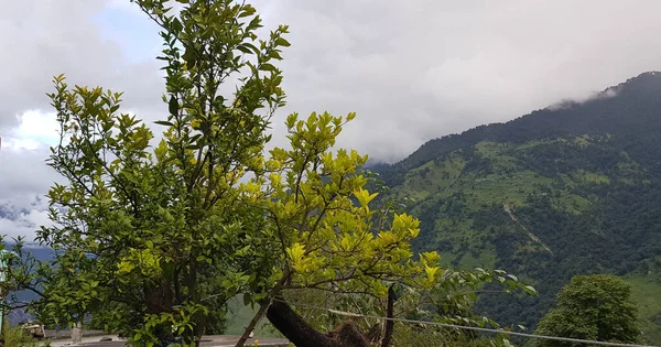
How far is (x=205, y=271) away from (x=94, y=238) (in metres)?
0.68

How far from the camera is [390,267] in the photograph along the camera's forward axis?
2.40m

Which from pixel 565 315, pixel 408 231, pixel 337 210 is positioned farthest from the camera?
pixel 565 315

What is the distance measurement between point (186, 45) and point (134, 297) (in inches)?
61.3

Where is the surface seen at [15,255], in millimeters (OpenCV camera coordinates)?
(-1816, 471, 2650)

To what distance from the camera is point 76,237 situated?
2865 mm

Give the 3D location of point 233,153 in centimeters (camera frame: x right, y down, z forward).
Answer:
(-59, -12, 279)

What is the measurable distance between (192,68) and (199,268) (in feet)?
4.05

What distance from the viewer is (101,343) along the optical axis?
53.7ft

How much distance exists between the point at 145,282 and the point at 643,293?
89.8 m

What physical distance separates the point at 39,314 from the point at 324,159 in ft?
6.12

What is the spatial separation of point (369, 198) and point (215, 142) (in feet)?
3.16

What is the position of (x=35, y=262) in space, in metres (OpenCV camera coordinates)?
(-1.72, 0.52, 2.69)

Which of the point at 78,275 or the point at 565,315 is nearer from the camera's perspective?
the point at 78,275

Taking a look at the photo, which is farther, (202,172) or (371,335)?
(371,335)

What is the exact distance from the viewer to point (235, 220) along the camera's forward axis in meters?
2.73

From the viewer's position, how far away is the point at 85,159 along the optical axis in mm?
2693

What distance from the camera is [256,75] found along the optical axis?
266cm

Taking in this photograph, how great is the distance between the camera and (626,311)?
94.9 ft

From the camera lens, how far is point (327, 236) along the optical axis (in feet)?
8.18

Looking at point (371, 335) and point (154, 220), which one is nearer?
point (154, 220)

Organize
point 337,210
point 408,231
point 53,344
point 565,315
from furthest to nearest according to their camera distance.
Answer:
point 565,315 → point 53,344 → point 337,210 → point 408,231

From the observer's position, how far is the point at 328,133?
2.46 meters
